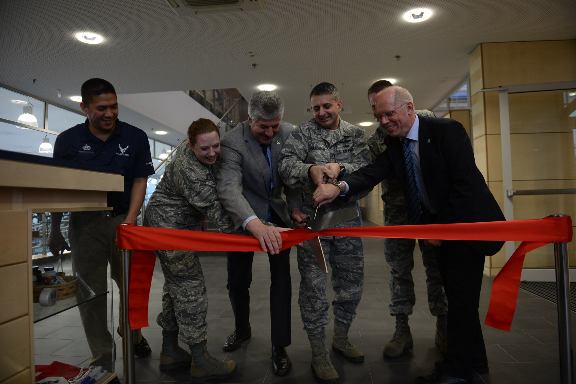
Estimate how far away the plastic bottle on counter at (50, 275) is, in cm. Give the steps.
Edges: (49, 266), (49, 284)
Physical size across the view ≈ 8.1 cm
Size in the image = 284 - 266 = 18 px
Focal length ≈ 370 px
Depth = focal length * physical size / size in the image = 370 * 8.1 / 18 = 166.5 cm
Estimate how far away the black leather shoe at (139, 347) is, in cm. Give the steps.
Edges: (118, 327), (142, 357)
Physical size across the view ≈ 26.6 cm
Size in the image = sqrt((142 - 118)^2 + (357 - 327)^2) = 38 px
Depth = focal length * physical size / size in the image = 370 * 26.6 / 38 = 259.0 cm
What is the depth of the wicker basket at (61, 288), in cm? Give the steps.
Edges: (33, 296), (77, 283)
Physical size across the view ≈ 21.6 cm
Size in the image = sqrt((77 - 33)^2 + (296 - 283)^2) = 46 px
Depth = focal length * physical size / size in the image = 370 * 21.6 / 46 = 173.7 cm
